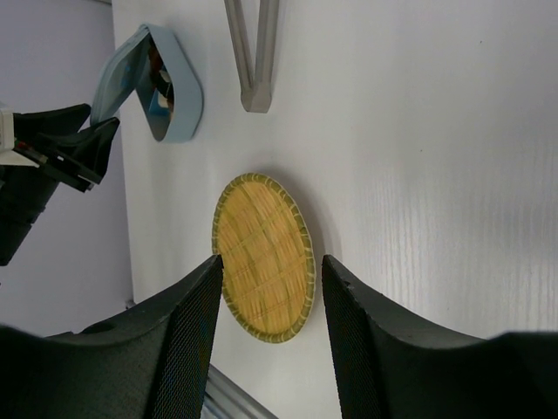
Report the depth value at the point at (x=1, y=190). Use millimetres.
about 339 mm
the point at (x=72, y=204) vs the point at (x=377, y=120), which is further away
the point at (x=72, y=204)
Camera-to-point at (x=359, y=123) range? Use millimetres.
about 270 mm
